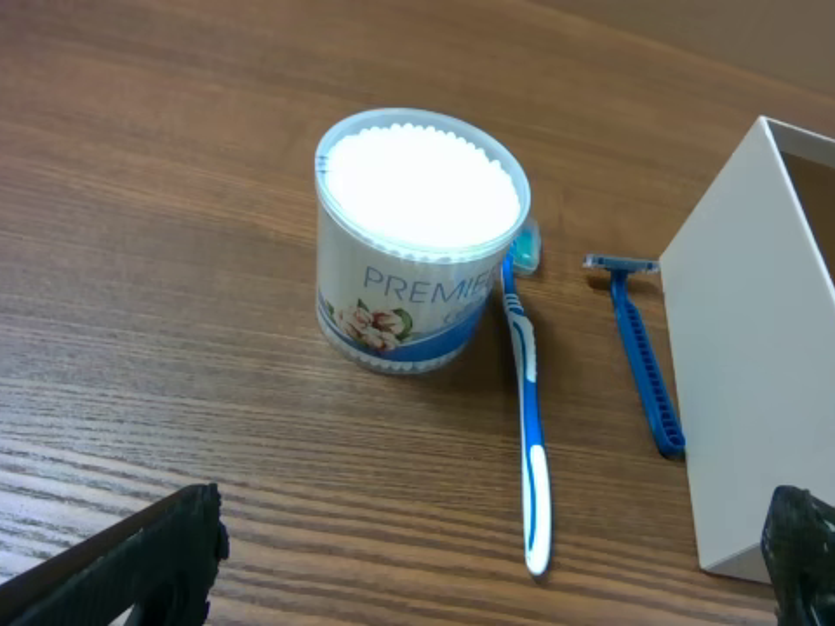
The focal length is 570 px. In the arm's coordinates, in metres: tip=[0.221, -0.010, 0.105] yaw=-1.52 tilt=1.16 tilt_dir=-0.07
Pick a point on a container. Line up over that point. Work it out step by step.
Container: pixel (404, 289)
Where the gripper would land: below the picture
Gap right in the picture ≈ -0.017 m
Gap up in the picture ≈ 0.100 m
Picture right, in the arm's axes = (cos(yaw), sin(yaw)) = (cos(-1.52), sin(-1.52)) = (0.051, -0.999)
Picture up, in the arm's axes = (-sin(yaw), cos(yaw)) = (0.999, 0.051)
Move = gap right × picture right + gap up × picture up = -0.017 × (0.051, -0.999) + 0.100 × (0.999, 0.051) = (0.099, 0.022) m
New position = tip + move = (0.221, -0.010) + (0.099, 0.022) = (0.320, 0.012) m
Length of the move = √(0.099² + 0.022²) = 0.101 m
Lined up before moving (within 0.02 m)? 0.101 ≥ 0.02, so no
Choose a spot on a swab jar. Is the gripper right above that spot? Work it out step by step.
Swab jar: pixel (420, 181)
Where the gripper would land: below the picture
Gap right in the picture ≈ -0.018 m
Gap up in the picture ≈ 0.136 m
Picture right, in the arm's axes = (cos(yaw), sin(yaw)) = (cos(-1.52), sin(-1.52)) = (0.051, -0.999)
Picture up, in the arm's axes = (-sin(yaw), cos(yaw)) = (0.999, 0.051)
Move = gap right × picture right + gap up × picture up = -0.018 × (0.051, -0.999) + 0.136 × (0.999, 0.051) = (0.135, 0.025) m
New position = tip + move = (0.221, -0.010) + (0.135, 0.025) = (0.356, 0.015) m
Length of the move = √(0.135² + 0.025²) = 0.137 m
Lined up (within 0.02 m)? 0.137 ≥ 0.02, so no
